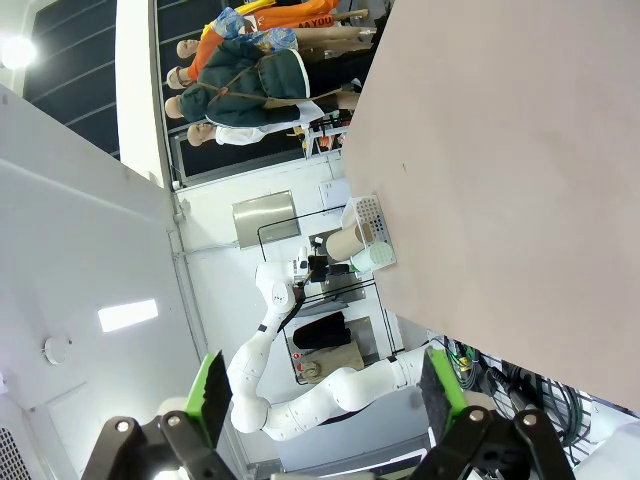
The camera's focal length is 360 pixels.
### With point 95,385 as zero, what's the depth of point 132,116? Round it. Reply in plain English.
That's about 2.0 metres.

